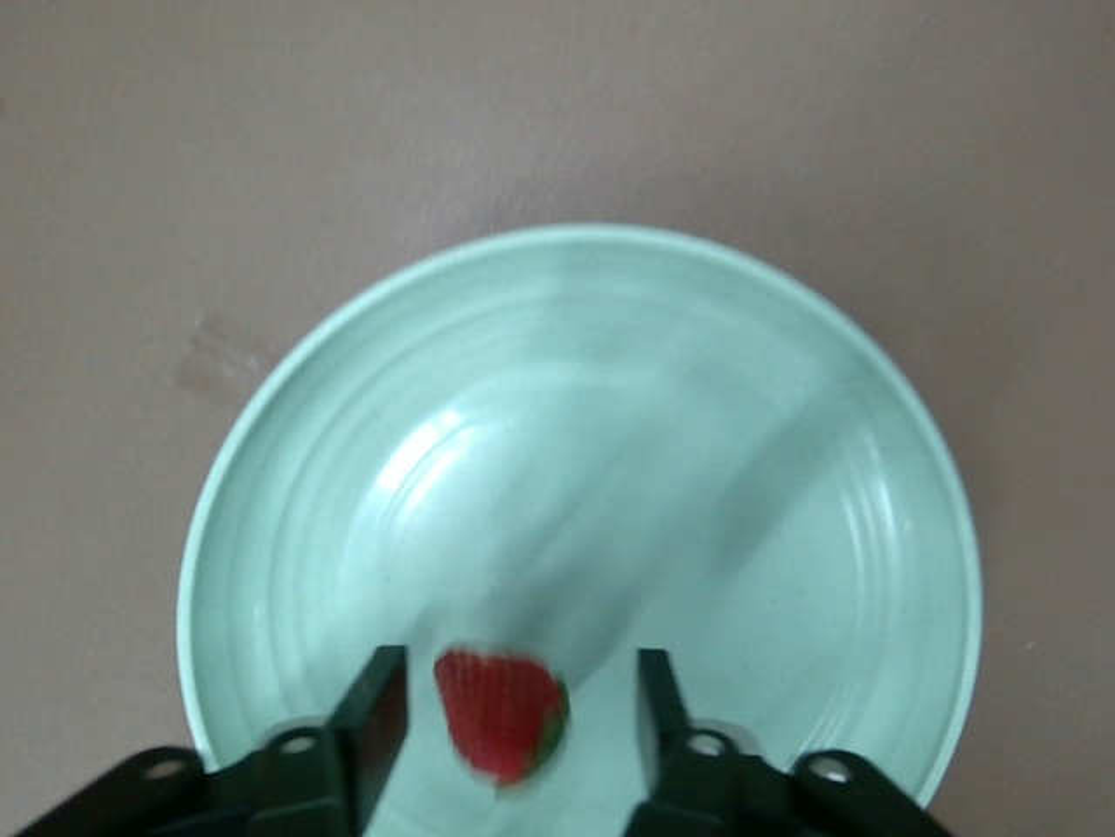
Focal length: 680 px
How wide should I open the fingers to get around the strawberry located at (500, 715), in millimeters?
Somewhere near 29 millimeters.
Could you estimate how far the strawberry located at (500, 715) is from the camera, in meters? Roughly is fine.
About 0.16 meters.
